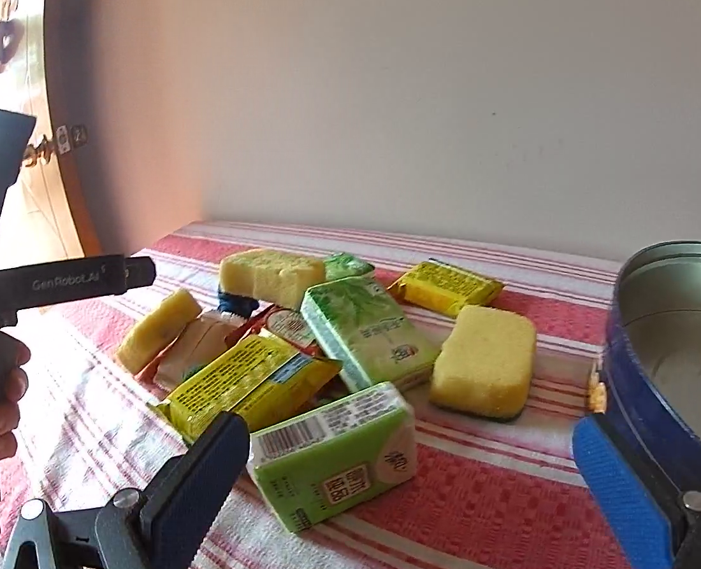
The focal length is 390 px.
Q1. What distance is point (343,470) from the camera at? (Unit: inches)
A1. 5.5 inches from the camera.

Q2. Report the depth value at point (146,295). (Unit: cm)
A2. 36.8 centimetres, roughly.

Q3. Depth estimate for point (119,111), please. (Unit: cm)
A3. Around 58.4 centimetres.

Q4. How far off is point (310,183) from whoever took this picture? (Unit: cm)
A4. It's roughly 45.0 centimetres from the lens.

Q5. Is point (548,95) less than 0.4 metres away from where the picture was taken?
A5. Yes.

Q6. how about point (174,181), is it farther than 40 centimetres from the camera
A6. Yes.

